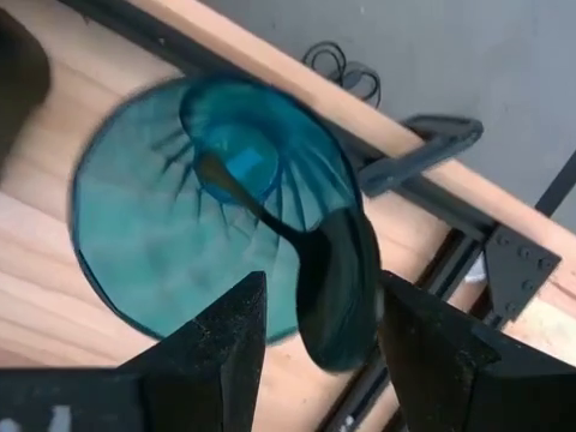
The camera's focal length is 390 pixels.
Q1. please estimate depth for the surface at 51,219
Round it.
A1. Estimated at 0.28 meters.

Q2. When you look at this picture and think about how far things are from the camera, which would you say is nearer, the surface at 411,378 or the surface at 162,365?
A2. I'd say the surface at 162,365.

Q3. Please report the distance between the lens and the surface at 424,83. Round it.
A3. Around 1.10 meters.

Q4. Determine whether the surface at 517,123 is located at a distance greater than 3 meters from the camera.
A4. No.

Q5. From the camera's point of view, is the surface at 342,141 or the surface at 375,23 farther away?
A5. The surface at 375,23 sits farther back.

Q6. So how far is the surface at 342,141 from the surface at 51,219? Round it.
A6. Roughly 0.22 meters.

